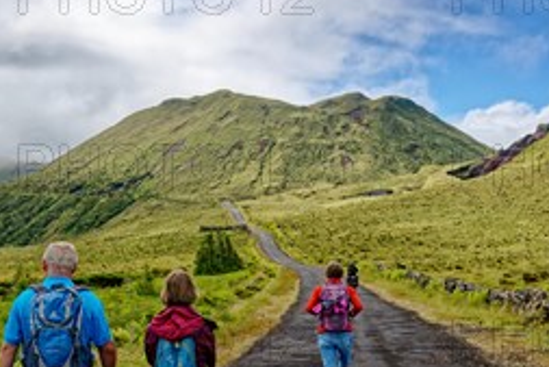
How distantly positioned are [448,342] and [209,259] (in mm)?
52634

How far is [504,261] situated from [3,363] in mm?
51828

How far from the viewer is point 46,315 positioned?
20.2 ft

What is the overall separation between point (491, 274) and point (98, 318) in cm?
4074

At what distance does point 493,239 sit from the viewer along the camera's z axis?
73.1 meters

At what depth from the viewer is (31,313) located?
622 centimetres

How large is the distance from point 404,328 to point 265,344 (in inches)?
203

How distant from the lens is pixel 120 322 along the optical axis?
1294 inches

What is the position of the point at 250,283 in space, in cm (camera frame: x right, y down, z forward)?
(-172, 699, 5073)

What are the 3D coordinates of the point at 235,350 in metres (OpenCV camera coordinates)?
(-1.10, 4.64, 20.08)

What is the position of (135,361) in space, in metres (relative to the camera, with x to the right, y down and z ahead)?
(-3.59, 4.60, 18.56)

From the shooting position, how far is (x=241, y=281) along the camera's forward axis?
55448 millimetres

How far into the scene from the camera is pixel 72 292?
20.7 ft

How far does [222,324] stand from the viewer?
26686mm

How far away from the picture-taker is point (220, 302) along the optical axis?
117 ft

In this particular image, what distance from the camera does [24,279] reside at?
71230 millimetres

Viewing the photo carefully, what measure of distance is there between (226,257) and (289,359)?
183 feet
